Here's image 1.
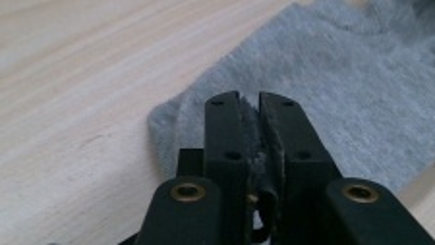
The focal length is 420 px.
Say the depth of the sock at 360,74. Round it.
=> 18 cm
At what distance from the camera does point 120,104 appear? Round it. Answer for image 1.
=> 16 cm
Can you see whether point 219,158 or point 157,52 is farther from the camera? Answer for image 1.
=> point 157,52
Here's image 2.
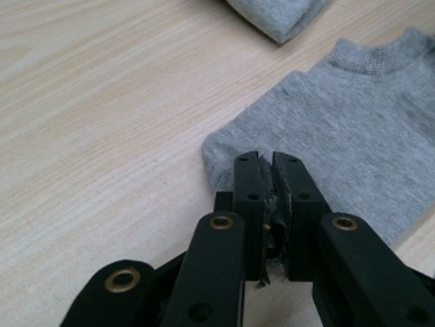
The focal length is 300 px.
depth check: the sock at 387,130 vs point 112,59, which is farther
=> point 112,59
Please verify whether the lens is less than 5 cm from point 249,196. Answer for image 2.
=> no
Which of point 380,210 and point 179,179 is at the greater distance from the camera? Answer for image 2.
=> point 179,179
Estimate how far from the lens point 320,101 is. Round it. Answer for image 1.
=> 17 cm
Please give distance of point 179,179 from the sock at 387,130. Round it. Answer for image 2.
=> 9 cm
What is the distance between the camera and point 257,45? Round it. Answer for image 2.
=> 16 cm
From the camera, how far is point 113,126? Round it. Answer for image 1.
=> 16 cm
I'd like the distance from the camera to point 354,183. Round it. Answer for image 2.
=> 10 cm
